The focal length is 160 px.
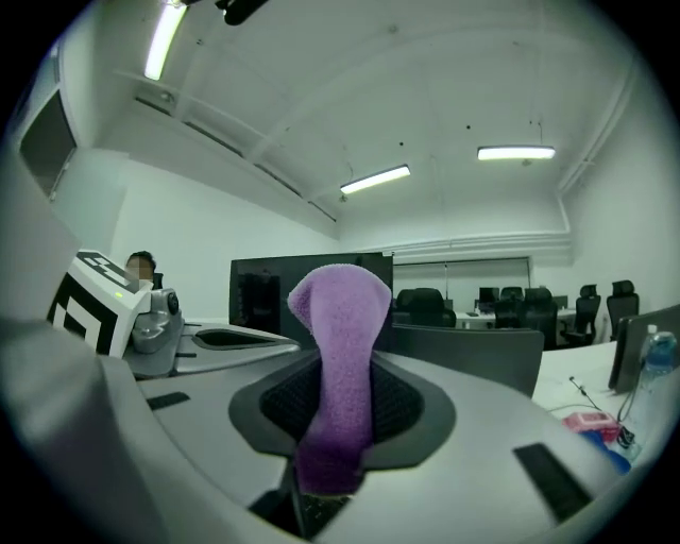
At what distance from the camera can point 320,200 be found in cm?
387.8

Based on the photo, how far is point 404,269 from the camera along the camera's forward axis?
11.643 ft

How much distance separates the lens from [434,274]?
3.159 metres

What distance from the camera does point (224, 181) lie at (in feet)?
6.751

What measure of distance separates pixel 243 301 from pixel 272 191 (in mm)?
3079

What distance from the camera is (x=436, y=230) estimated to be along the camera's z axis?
9.402 ft

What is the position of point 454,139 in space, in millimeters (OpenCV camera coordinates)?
(1682, -2033, 1742)

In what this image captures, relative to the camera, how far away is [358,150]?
7.723ft

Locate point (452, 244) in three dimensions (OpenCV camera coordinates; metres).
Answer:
(2.051, -0.521, 2.700)

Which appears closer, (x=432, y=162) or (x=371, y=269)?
(x=371, y=269)

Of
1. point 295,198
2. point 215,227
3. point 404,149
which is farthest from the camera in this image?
point 295,198

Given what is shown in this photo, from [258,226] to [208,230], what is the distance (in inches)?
33.72

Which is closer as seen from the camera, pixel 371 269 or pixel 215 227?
pixel 371 269

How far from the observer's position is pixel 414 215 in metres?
3.138

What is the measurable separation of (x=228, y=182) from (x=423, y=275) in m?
4.134

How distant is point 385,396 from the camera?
69mm

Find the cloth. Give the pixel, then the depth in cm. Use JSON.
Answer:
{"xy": [342, 340], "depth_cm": 8.5}

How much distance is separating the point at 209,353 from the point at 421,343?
50.1 centimetres
